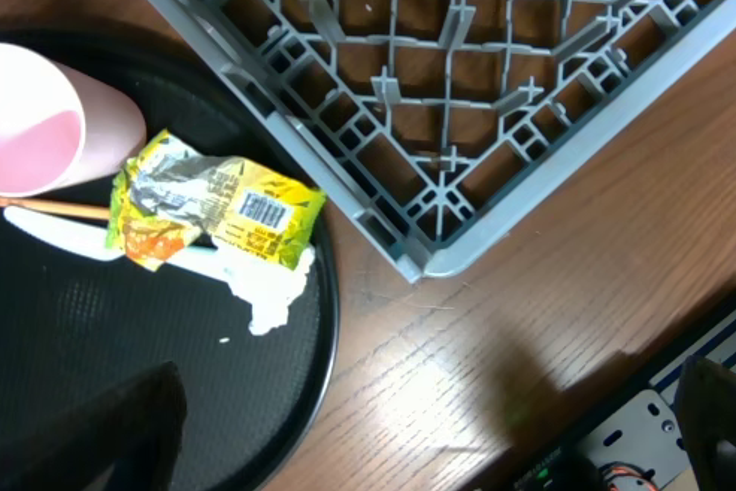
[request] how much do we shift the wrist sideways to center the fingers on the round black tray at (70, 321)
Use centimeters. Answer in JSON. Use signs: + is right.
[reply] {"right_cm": -25.4}
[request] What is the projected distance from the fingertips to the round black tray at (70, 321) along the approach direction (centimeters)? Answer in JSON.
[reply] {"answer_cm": 20.4}
